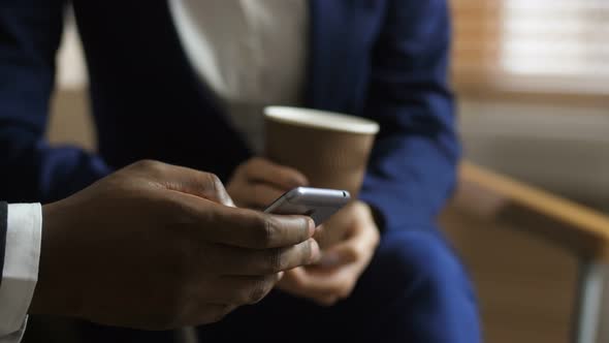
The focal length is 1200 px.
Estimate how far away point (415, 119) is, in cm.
123.5
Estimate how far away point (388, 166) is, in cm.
114.6
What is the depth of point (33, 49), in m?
1.070
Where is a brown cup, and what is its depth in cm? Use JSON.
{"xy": [320, 145], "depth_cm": 91.3}
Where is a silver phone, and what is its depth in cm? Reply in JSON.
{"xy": [311, 203], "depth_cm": 73.8}
